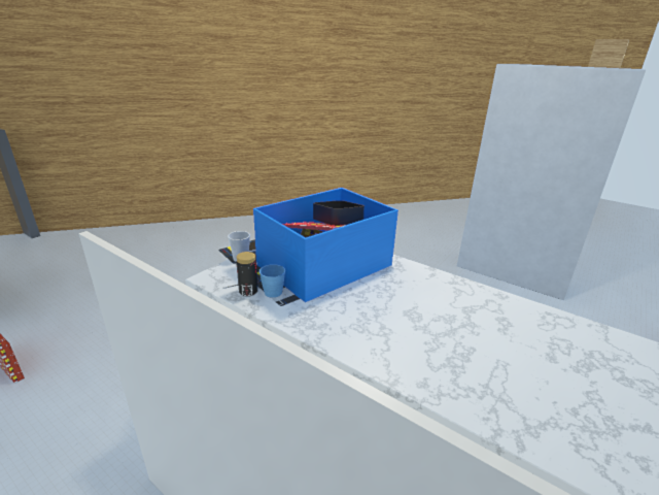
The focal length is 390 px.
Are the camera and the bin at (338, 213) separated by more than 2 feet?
Yep.
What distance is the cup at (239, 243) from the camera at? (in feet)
Approx. 4.6 feet.
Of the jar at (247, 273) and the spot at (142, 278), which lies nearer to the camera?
The spot at (142, 278).
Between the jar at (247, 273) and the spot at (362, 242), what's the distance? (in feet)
Approx. 1.3 feet.
